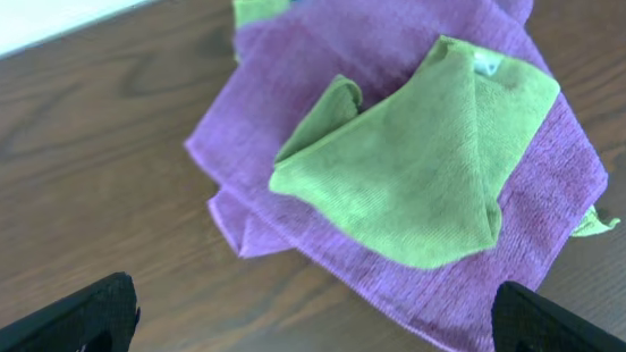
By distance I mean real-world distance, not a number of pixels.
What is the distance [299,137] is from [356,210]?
0.218 ft

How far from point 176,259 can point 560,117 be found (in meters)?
0.331

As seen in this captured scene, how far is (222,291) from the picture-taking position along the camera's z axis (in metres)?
0.300

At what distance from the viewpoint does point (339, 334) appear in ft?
0.947

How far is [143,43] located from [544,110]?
36.6cm

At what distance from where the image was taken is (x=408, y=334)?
28.7 centimetres

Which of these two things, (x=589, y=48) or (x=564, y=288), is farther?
(x=589, y=48)

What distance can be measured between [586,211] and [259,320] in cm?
26.8

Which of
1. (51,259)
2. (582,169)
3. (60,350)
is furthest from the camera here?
(51,259)

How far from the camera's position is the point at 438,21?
0.993 feet

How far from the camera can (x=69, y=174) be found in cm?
33.0

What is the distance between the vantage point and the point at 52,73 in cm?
35.9

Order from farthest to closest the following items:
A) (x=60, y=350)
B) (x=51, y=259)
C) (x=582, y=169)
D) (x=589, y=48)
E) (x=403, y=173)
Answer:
1. (x=589, y=48)
2. (x=51, y=259)
3. (x=582, y=169)
4. (x=403, y=173)
5. (x=60, y=350)

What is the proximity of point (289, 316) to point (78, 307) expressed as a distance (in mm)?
236

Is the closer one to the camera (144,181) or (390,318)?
(390,318)

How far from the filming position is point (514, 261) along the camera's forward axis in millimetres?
280

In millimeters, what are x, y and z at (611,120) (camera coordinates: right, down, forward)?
(270, -50, 329)

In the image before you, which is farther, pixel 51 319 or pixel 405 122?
pixel 405 122

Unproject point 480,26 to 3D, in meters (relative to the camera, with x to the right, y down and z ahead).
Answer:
(0.135, -0.121, 0.296)

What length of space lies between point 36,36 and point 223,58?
19.7 centimetres

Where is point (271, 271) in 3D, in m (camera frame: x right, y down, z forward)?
(-0.034, 0.079, 0.303)

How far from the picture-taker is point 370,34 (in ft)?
1.001

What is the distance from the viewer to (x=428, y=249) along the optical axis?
23.8 cm
